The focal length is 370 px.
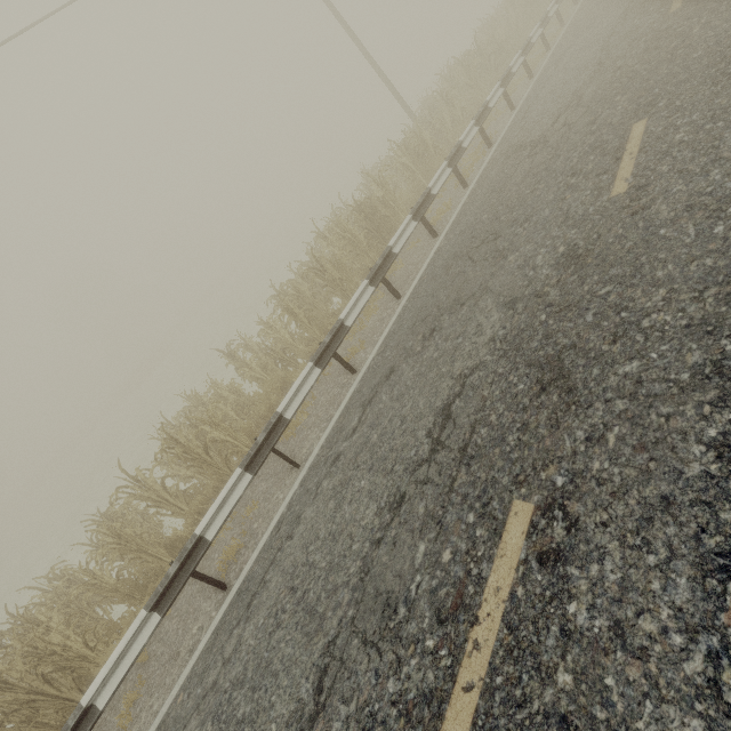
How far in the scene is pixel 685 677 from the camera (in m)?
1.80

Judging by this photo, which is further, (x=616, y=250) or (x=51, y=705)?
(x=51, y=705)

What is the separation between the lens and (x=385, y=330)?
6969 millimetres

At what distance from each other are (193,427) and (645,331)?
27.3 ft

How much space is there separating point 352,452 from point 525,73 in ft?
48.7

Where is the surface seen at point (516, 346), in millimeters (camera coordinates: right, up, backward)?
(1687, 210, -4074)

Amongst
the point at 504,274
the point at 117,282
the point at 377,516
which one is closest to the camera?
the point at 377,516

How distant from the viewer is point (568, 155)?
20.2 ft

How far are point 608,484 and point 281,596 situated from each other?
3596mm

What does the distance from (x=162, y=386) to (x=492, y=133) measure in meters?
32.9

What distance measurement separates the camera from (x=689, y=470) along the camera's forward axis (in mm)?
2316

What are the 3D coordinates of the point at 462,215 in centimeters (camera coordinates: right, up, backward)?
(211, 328, -799)

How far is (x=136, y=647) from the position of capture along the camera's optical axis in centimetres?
452

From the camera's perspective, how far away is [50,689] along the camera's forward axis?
5.46 meters

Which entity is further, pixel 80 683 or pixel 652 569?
pixel 80 683

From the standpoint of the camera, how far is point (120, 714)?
16.7ft

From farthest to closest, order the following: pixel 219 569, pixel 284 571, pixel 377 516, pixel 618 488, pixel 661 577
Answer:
pixel 219 569, pixel 284 571, pixel 377 516, pixel 618 488, pixel 661 577

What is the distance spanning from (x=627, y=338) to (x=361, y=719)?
371 cm

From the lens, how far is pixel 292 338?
31.9ft

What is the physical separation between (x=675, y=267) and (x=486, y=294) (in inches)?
85.7

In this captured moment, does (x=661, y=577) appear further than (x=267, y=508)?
No
